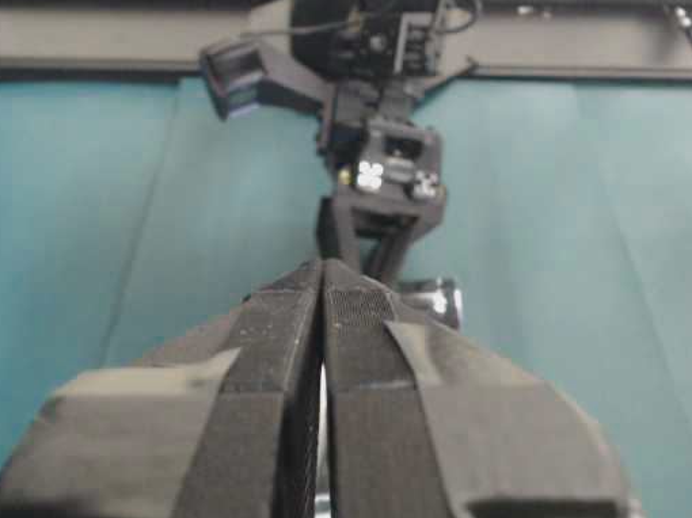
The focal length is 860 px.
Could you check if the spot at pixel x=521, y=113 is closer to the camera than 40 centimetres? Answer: nope
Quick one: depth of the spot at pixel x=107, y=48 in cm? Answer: 77.7
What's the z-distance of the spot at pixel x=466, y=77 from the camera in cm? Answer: 73.1
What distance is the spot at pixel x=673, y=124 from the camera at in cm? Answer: 68.1
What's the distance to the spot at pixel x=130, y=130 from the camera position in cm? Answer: 68.5
